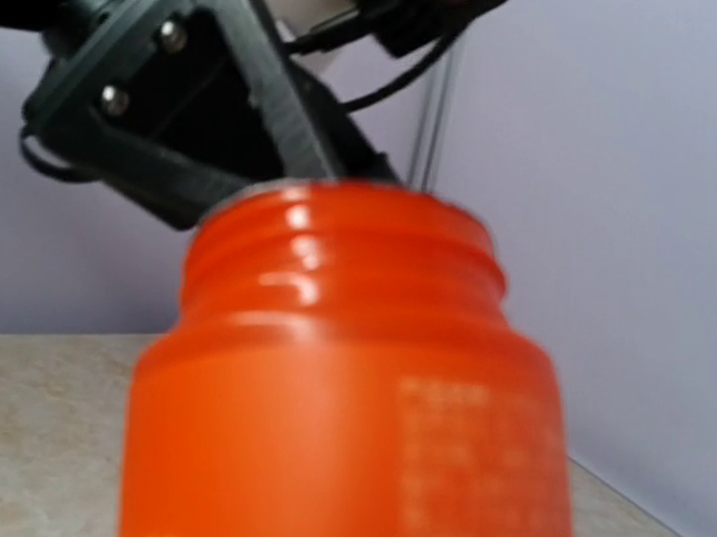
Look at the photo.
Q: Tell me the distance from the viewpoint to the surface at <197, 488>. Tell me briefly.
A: The camera is 2.2 inches from the surface at <197, 488>.
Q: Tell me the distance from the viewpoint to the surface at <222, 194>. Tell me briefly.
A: The camera is 5.6 inches from the surface at <222, 194>.
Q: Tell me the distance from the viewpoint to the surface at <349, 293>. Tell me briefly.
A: The camera is 2.5 inches from the surface at <349, 293>.
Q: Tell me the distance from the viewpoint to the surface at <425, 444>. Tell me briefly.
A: The camera is 2.2 inches from the surface at <425, 444>.
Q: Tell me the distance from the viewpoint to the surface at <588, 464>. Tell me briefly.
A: The camera is 27.9 inches from the surface at <588, 464>.
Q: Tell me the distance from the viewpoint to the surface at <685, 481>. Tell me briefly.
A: The camera is 24.0 inches from the surface at <685, 481>.
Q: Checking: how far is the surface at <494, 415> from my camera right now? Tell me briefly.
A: 2.3 inches, roughly.
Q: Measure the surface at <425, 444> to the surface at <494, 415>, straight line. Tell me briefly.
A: ~0.3 inches
